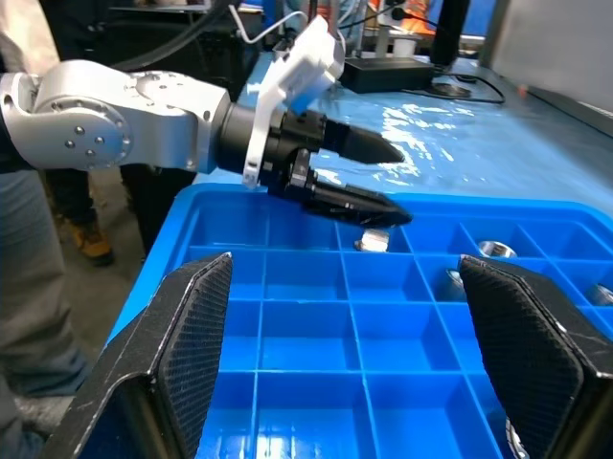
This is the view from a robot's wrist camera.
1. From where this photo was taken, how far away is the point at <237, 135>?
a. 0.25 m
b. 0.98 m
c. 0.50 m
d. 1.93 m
a
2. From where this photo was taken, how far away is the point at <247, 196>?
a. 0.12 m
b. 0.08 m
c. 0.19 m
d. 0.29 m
d
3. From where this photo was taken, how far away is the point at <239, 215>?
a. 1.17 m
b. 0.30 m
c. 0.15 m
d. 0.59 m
b
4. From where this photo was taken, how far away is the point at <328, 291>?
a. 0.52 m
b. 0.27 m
b
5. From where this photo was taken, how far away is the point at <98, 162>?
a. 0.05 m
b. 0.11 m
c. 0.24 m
c
